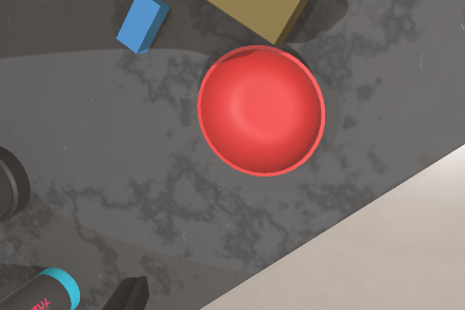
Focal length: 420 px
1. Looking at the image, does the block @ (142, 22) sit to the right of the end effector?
No
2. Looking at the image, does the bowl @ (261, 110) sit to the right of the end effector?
No
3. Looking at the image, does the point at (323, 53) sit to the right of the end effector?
Yes
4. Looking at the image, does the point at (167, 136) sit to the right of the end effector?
No
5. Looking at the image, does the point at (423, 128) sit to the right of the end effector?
Yes
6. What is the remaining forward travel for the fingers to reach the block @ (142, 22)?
Around 11.9 in to go.
